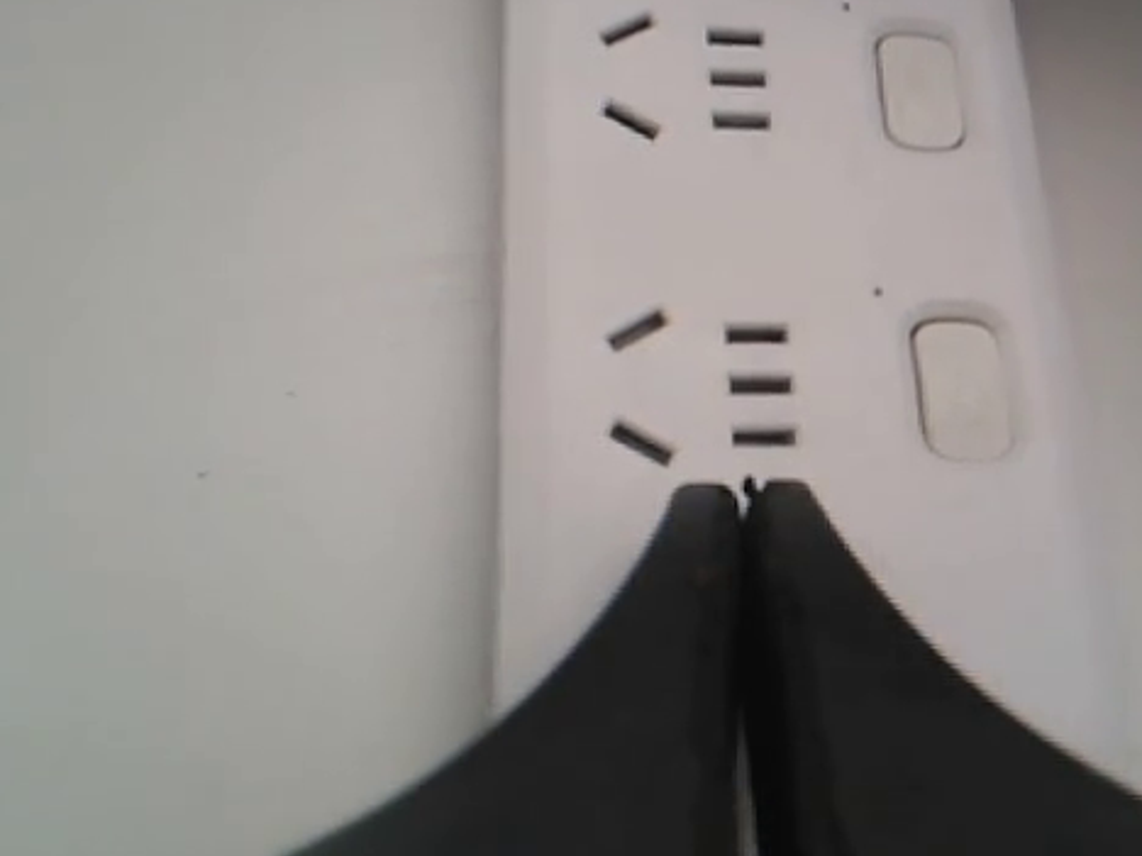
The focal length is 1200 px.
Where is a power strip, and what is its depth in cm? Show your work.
Pixel: (777, 257)
Edge pixels: (509, 257), (1051, 264)
Span in the image = sqrt((1051 - 509)^2 + (264 - 257)^2) = 542 px
Real span: about 7.0 cm
Distance = focal length * real span / span in the image = 1200 * 7.0 / 542 = 15.5 cm
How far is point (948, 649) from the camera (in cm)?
13.4
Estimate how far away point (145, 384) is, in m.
0.149
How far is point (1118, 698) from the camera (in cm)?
15.3
